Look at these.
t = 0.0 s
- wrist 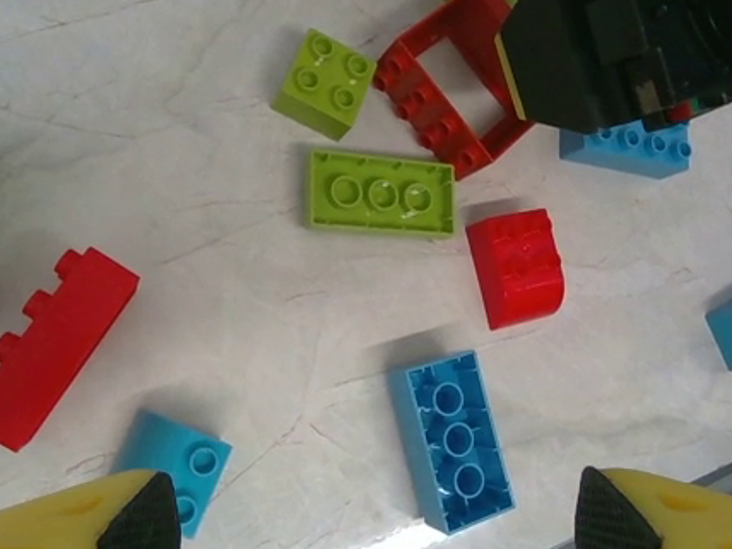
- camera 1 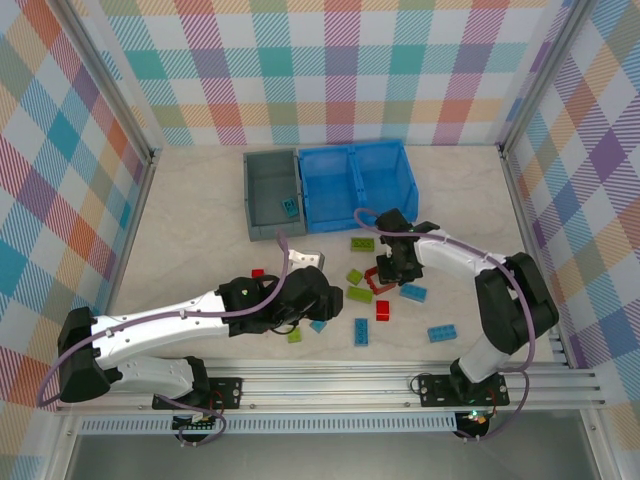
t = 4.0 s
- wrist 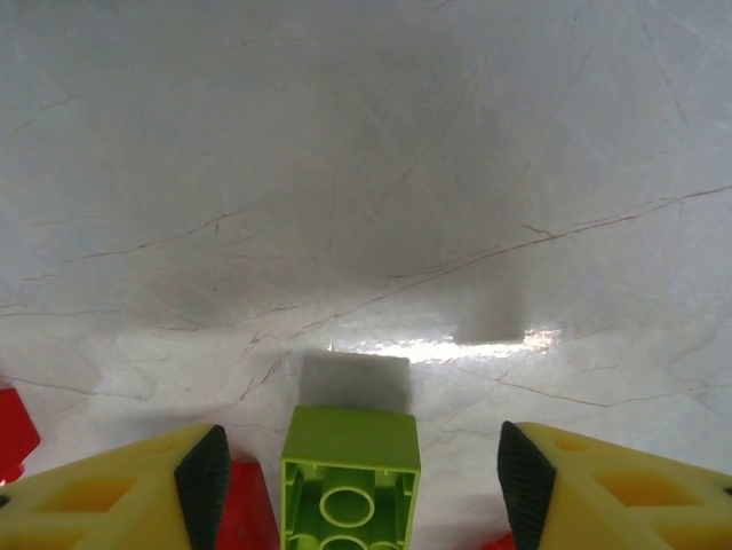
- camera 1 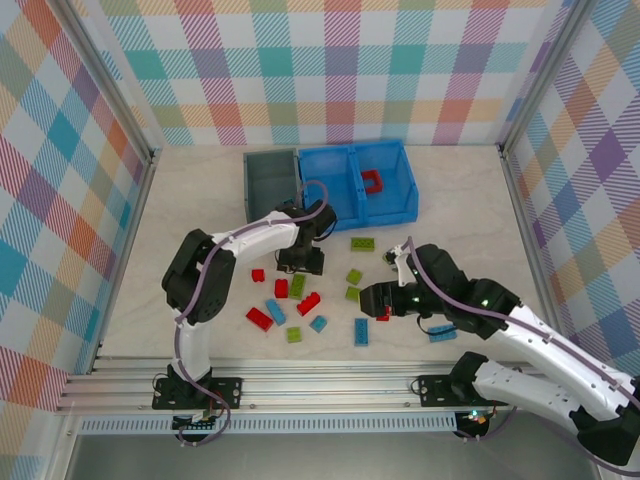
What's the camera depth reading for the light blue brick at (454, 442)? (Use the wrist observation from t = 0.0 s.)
About 26.5 centimeters.

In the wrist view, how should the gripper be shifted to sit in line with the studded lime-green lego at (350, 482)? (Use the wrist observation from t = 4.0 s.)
0.3 centimeters to the left, 1.5 centimeters down.

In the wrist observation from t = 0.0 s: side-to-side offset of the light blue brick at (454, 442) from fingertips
3.2 centimeters to the right.

